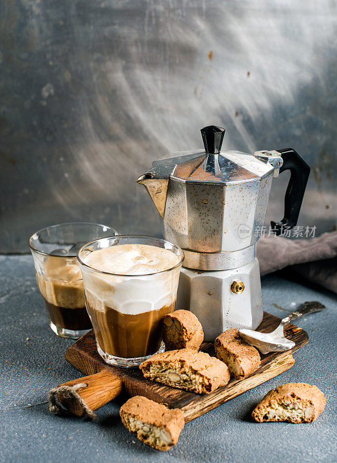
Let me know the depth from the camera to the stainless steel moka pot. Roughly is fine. 515 mm.
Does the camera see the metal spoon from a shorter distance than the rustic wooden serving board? Nope.
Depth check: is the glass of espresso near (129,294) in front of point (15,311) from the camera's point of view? Yep.
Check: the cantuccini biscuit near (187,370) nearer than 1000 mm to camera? Yep.
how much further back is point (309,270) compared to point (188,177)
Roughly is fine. 181 mm.
